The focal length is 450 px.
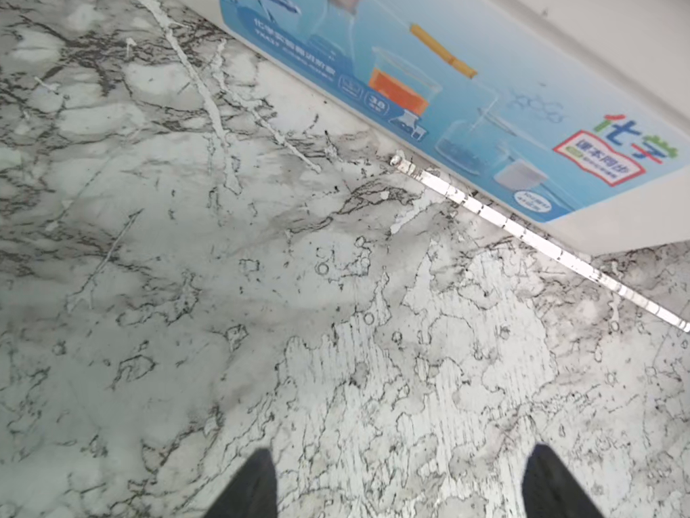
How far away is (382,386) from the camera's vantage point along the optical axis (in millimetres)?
213

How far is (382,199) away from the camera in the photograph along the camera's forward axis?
0.751ft

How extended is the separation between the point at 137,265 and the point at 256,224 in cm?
5.1

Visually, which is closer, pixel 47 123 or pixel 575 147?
pixel 575 147

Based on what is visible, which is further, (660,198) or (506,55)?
(660,198)

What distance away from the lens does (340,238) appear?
22.1 centimetres

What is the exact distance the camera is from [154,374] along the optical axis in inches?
7.80

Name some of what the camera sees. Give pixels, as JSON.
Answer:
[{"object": "long thin clear-white stick", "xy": [537, 238]}]

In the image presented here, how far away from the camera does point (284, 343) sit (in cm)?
20.9

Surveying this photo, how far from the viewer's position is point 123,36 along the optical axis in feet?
0.723

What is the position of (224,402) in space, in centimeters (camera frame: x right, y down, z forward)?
(-4.8, 5.4, 20.1)

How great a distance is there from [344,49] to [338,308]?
10.7 cm

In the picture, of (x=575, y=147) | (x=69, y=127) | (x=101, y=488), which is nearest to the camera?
(x=575, y=147)

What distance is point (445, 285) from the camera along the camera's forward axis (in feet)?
0.744

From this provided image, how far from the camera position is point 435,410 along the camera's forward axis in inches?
8.46

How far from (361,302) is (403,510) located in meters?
0.085

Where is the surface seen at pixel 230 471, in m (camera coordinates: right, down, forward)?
(-0.044, 0.078, 0.197)
